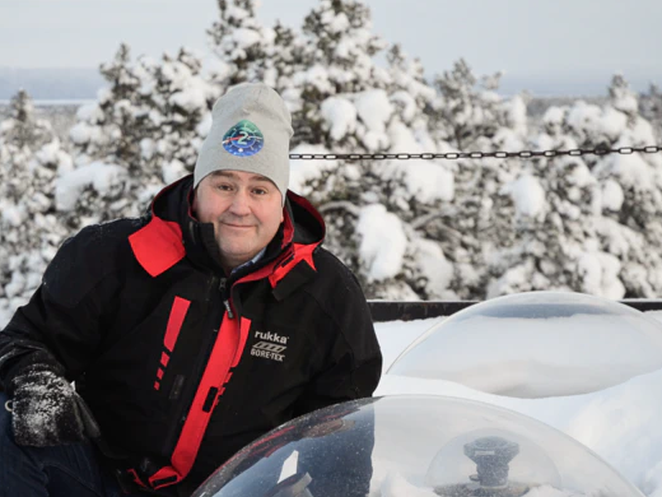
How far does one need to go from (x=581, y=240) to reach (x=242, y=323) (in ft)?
64.9

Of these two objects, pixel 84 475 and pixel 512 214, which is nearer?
pixel 84 475

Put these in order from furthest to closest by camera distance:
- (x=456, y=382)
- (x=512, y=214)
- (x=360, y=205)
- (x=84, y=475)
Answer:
(x=512, y=214) → (x=360, y=205) → (x=456, y=382) → (x=84, y=475)

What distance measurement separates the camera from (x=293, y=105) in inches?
701

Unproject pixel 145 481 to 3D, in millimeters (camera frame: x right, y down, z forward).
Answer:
(-540, 679, 2628)

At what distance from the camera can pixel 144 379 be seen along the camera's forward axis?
2600mm

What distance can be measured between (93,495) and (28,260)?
62.6 feet

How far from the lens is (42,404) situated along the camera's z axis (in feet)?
7.72

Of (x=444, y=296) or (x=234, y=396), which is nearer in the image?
(x=234, y=396)

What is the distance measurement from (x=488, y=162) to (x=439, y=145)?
1.19 metres

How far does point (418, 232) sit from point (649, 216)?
7.51 meters

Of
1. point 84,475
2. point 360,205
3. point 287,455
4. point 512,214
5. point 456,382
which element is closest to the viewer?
point 287,455

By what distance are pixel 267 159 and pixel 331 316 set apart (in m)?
0.51

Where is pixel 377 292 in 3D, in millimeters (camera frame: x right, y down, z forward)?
(830, 790, 16480)

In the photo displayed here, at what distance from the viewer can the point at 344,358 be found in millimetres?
2740

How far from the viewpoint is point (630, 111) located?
24675 millimetres

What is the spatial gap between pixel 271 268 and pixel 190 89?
51.2ft

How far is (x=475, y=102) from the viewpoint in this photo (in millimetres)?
28546

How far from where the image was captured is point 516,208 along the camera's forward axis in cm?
1995

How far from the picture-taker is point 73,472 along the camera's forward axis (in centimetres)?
252

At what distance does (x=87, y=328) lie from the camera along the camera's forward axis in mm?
2616

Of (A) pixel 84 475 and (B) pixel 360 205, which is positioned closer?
(A) pixel 84 475

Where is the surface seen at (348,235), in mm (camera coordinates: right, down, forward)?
(335, -262, 18054)
